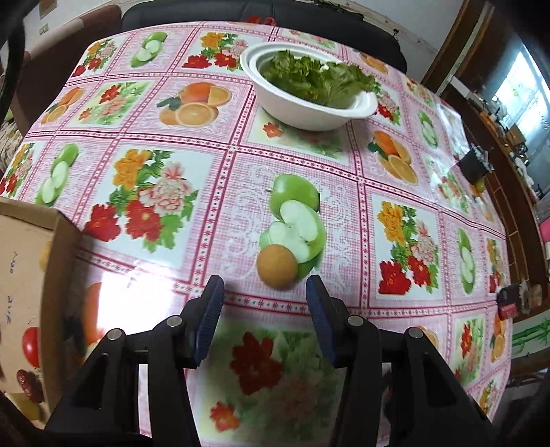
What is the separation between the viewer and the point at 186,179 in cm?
15.8

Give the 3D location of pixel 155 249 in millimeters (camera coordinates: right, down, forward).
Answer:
(-76, 17, 133)

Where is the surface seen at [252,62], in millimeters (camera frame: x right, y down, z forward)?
(-12, -162, 165)

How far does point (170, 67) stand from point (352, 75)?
0.776 ft

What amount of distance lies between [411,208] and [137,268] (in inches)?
10.15

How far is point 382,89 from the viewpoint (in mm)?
261

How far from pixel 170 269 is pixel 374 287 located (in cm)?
15.2

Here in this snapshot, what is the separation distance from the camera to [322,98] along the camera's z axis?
7.09 inches

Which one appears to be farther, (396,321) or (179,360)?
(396,321)

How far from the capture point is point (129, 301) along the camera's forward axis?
0.115m

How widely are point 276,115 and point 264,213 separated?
10.5 cm

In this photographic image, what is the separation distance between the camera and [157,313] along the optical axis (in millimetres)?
116

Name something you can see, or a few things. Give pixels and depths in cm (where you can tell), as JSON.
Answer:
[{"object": "round tan-orange fruit", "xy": [276, 266], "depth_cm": 12.3}, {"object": "open cardboard box", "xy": [58, 261]}]

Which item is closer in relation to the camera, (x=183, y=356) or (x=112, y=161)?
(x=183, y=356)

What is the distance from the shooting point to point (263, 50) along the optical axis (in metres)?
0.179

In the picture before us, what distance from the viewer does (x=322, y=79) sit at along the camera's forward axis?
0.172m

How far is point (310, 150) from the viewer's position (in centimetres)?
19.2
